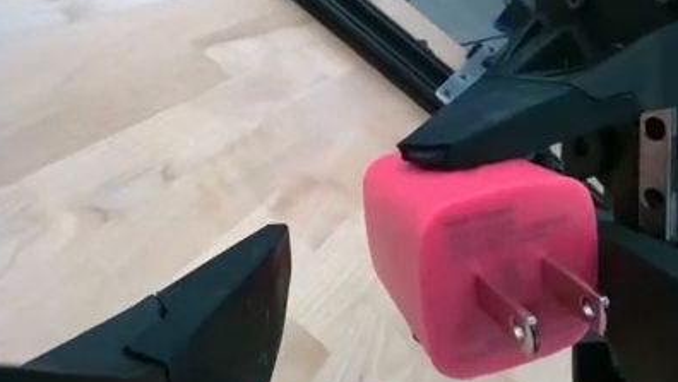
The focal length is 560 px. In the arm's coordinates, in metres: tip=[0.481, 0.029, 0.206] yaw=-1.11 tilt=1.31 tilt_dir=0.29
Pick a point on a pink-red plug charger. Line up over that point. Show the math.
Pink-red plug charger: at (478, 256)
Spot straight below the gripper: (434, 241)
Offset right in the image ≈ 0.001 m
Offset up in the image ≈ -0.011 m
Image right, in the arm's axes = (cos(yaw), sin(yaw)) = (cos(-1.11), sin(-1.11)) = (0.445, -0.896)
Image up, in the arm's axes = (-sin(yaw), cos(yaw)) = (0.896, 0.445)
Move = offset right * image right + offset up * image up = 0.001 * (0.445, -0.896) + (-0.011) * (0.896, 0.445) = (-0.009, -0.006) m
New position = tip + move = (0.481, 0.029) + (-0.009, -0.006) = (0.472, 0.023) m
Distance to move = sqrt((-0.009)^2 + (-0.006)^2) = 0.011 m
Already lined up (within 0.02 m)? 0.011 < 0.02, so yes
